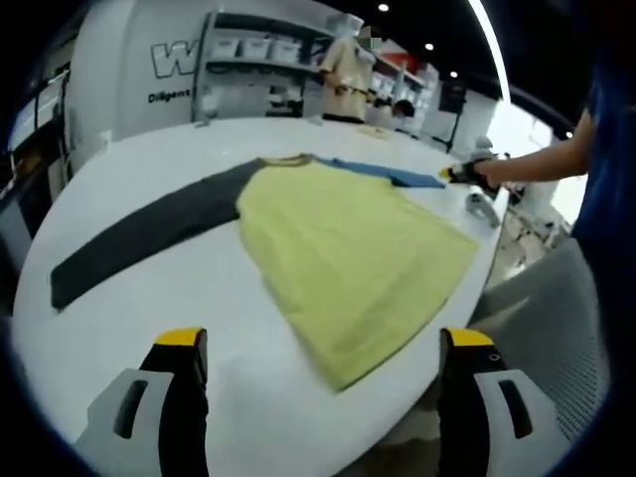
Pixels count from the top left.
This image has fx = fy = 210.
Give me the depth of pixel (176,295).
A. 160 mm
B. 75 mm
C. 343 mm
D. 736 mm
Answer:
A. 160 mm
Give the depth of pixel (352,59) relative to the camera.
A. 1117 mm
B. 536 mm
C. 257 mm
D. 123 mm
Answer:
A. 1117 mm
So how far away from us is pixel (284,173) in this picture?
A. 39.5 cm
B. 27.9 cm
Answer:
A. 39.5 cm
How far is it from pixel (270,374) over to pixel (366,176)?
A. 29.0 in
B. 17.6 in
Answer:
B. 17.6 in
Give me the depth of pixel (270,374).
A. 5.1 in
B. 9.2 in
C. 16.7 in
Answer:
A. 5.1 in
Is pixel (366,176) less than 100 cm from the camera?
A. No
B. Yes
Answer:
B. Yes
